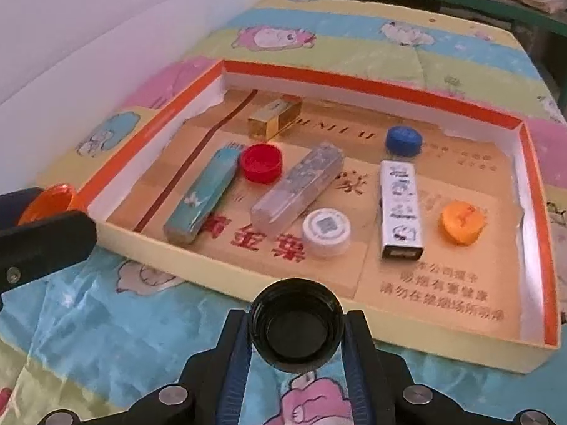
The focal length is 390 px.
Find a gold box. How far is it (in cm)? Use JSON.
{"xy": [275, 117], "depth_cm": 30.1}
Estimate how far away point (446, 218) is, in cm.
24.1
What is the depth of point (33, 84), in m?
0.263
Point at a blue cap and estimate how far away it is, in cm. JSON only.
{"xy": [403, 139], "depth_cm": 29.4}
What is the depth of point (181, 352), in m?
0.189
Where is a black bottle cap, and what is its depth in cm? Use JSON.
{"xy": [297, 332], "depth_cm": 11.8}
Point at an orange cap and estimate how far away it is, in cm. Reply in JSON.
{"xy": [463, 223], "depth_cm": 23.5}
